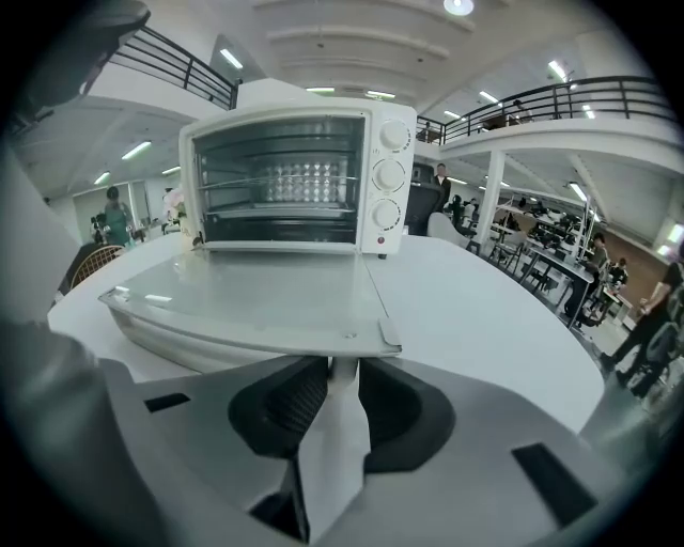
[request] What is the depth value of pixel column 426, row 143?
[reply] 351 centimeters
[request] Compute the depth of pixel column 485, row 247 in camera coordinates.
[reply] 280 centimeters
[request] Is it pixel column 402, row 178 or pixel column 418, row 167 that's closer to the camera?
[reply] pixel column 402, row 178
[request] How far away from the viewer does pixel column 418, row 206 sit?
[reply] 121 centimeters
